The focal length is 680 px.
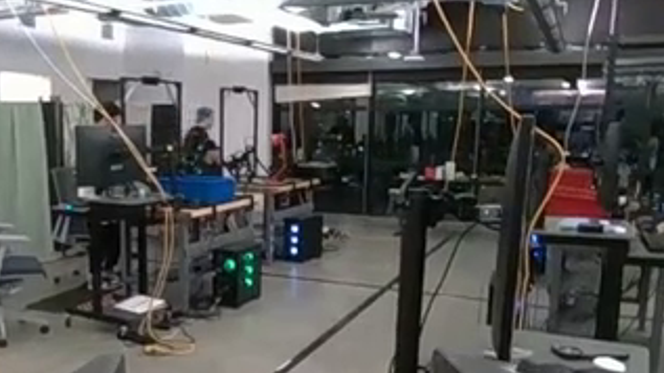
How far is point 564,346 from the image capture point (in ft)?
5.28

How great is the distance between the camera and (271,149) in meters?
6.01

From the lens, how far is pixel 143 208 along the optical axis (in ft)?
14.08

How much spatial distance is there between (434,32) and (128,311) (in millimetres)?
3422

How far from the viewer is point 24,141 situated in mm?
5201

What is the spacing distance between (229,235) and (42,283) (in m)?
1.48

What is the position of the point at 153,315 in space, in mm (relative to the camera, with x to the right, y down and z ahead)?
(-1135, 819, 4165)

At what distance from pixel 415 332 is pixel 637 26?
4.97m

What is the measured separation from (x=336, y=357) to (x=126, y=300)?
1.44m

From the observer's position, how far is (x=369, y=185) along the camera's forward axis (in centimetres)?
598.0

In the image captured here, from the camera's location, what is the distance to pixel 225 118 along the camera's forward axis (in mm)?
5972

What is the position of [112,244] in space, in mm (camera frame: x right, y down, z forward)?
(-1557, 402, 4618)

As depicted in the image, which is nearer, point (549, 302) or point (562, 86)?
point (549, 302)

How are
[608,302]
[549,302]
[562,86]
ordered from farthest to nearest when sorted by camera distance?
[562,86] > [549,302] > [608,302]

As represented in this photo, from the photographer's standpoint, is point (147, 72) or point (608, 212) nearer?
point (608, 212)

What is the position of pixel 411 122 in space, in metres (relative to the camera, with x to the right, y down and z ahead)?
(0.629, -0.517, 5.924)

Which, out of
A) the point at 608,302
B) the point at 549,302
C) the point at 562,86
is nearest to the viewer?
the point at 608,302

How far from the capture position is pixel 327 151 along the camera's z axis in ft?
19.74

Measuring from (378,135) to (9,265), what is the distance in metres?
3.22

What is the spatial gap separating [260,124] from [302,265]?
4.276 ft

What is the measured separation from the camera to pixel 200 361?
12.555 ft

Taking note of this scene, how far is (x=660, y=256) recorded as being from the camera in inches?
129.34
